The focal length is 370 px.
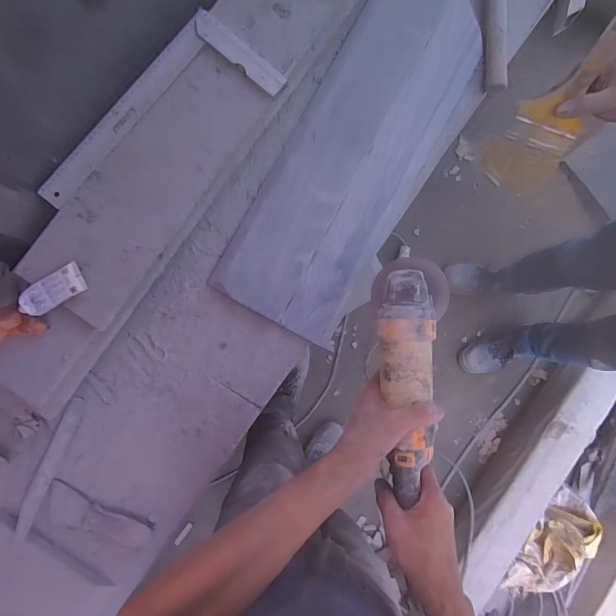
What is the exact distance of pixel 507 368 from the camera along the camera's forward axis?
1.353m

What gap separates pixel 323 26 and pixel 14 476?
2.829 feet

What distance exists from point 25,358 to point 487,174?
1510 mm

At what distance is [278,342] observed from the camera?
60.6 centimetres

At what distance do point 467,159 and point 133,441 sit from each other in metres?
1.422

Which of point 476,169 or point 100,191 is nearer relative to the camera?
point 100,191

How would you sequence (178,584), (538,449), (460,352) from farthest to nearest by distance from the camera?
(460,352) → (538,449) → (178,584)

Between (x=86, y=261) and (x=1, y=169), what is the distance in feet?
0.471

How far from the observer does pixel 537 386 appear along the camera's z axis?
4.370ft

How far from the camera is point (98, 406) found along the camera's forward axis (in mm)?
597

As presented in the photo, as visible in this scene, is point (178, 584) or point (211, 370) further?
point (211, 370)

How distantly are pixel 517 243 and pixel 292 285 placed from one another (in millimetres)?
1228

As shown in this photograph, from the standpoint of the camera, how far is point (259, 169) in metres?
0.611

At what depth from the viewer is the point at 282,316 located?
0.590 metres

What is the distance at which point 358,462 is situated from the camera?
41.1 centimetres

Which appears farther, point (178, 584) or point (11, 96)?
point (11, 96)

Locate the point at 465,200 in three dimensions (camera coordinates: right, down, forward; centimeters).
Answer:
(61.7, -42.1, 146.2)

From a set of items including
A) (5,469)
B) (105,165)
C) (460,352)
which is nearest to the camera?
(105,165)

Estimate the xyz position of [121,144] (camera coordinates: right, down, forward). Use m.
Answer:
(-0.269, -0.235, 0.539)

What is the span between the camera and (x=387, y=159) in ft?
1.972

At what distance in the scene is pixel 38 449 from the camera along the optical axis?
23.50 inches

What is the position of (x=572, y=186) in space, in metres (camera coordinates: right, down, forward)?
(0.976, -0.451, 1.381)

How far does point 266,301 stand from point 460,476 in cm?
106.1
